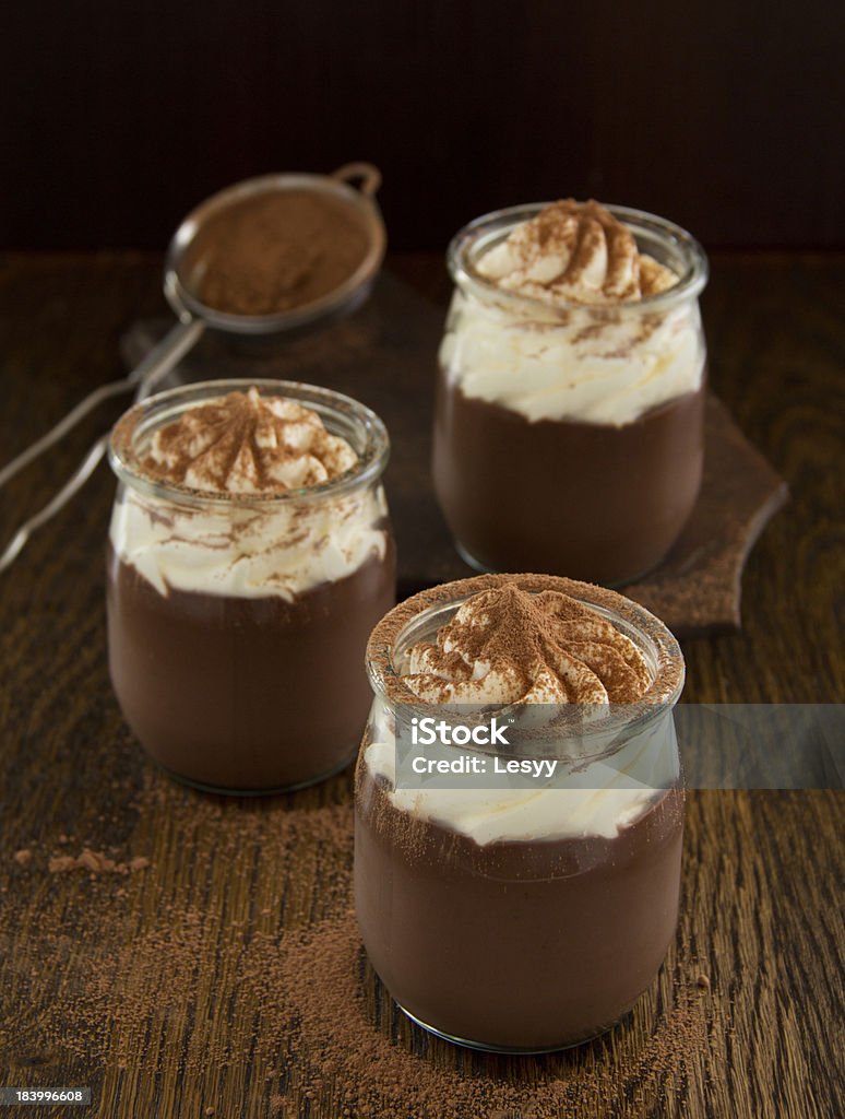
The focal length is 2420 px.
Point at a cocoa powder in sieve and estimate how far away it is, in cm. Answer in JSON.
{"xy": [276, 252], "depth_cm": 81.2}
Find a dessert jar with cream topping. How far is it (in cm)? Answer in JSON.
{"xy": [535, 837], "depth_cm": 46.8}
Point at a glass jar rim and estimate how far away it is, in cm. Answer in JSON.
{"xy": [534, 584], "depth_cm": 50.9}
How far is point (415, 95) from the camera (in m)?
0.91
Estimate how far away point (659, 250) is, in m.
0.65
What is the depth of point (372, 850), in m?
0.49
